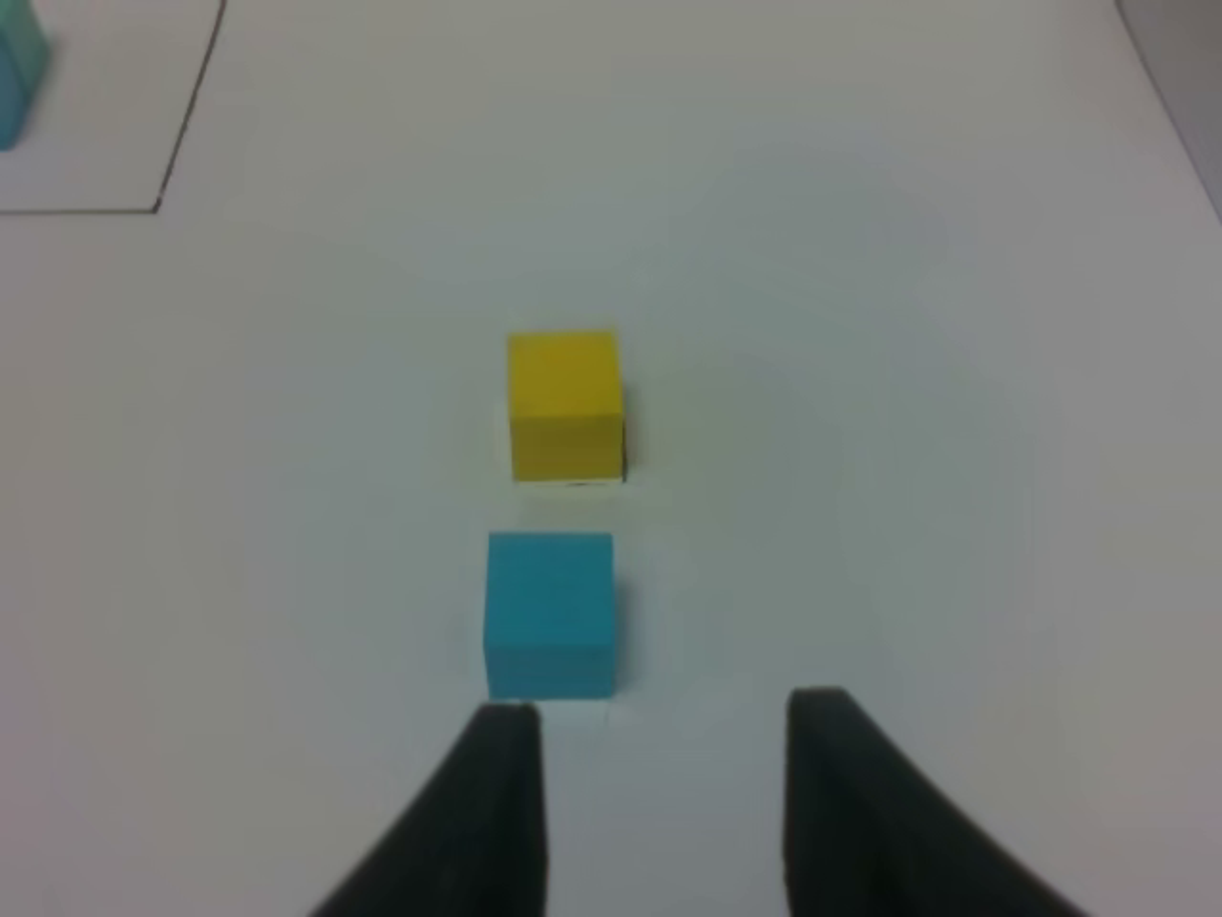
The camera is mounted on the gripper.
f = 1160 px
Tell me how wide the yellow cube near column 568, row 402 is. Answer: 4.0 cm
